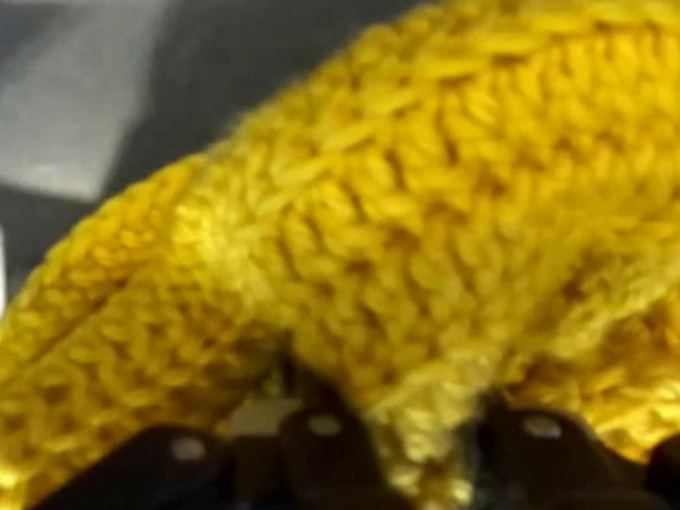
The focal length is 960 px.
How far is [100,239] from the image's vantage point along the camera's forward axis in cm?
15.7

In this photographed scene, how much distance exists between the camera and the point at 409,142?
133 mm

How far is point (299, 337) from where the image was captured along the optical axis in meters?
0.14

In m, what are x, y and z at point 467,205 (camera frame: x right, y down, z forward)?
(0.017, -0.006, 0.132)

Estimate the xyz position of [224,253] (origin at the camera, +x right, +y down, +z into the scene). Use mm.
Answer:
(-17, 0, 140)

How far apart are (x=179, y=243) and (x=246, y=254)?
0.56 inches

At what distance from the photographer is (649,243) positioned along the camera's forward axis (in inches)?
5.51

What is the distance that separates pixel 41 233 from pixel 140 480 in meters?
0.08

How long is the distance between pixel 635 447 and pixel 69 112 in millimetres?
109

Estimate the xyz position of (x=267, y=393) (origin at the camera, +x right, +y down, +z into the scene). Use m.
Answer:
(-0.011, 0.021, 0.143)

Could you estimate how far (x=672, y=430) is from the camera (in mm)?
146

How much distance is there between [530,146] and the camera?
0.13 m

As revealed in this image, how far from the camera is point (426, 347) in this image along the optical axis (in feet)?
0.43

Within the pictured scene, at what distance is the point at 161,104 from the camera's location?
174 mm

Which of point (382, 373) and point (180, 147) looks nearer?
point (382, 373)

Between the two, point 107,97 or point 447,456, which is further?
point 107,97

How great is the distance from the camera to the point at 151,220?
15.8cm

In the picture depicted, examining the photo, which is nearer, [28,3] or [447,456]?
[447,456]

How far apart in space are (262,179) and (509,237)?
35 millimetres

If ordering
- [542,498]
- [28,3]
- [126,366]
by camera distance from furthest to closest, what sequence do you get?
[28,3] → [126,366] → [542,498]

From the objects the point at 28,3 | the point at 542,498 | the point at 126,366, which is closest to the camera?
the point at 542,498

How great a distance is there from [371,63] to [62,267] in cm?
6.0

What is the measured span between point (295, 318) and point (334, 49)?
6.5 centimetres
